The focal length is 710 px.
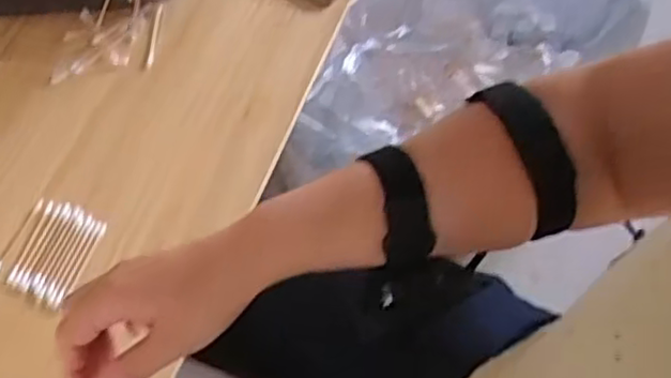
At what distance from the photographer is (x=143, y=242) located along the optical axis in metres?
0.61

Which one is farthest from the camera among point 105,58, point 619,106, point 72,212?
point 105,58

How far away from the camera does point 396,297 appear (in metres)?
0.42

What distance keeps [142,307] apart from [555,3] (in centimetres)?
112.5

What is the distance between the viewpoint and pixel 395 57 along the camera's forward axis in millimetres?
1230

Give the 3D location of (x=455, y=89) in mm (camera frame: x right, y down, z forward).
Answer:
(202, -175, 1291)

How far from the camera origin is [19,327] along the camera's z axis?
50.1cm

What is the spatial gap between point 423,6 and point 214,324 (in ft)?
3.31

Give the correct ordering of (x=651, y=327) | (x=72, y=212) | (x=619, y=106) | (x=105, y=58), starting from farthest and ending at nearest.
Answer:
(x=105, y=58) → (x=72, y=212) → (x=619, y=106) → (x=651, y=327)

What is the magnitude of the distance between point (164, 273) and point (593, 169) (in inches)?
9.17

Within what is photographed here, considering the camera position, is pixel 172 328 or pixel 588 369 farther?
pixel 172 328

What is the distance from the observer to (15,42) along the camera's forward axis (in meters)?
0.62

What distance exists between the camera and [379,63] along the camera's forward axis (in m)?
1.22

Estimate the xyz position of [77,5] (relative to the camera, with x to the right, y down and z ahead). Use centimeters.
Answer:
(-24.5, -17.5, 64.2)

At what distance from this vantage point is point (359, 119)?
1202mm

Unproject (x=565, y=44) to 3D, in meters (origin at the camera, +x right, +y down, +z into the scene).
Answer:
(0.396, -0.258, 1.339)

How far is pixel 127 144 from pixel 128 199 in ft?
0.16

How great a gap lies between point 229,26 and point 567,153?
37.4cm

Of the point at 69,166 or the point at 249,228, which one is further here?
the point at 69,166

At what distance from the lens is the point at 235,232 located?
1.353ft

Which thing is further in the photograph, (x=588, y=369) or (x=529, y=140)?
(x=529, y=140)

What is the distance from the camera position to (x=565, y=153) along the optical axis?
396 millimetres

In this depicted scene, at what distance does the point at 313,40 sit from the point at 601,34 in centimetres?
73.4
